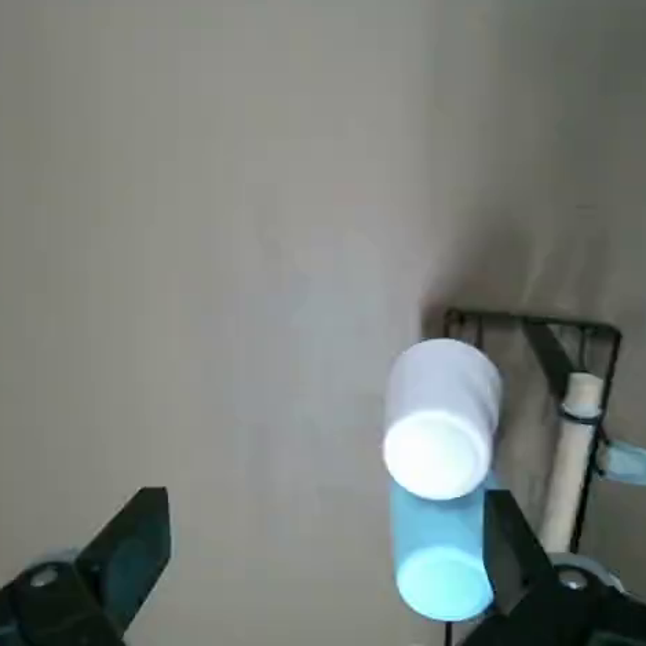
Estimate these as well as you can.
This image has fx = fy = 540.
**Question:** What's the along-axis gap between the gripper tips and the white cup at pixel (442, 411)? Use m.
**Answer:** ~0.117m

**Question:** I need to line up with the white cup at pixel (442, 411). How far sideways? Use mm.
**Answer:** Right: 50mm

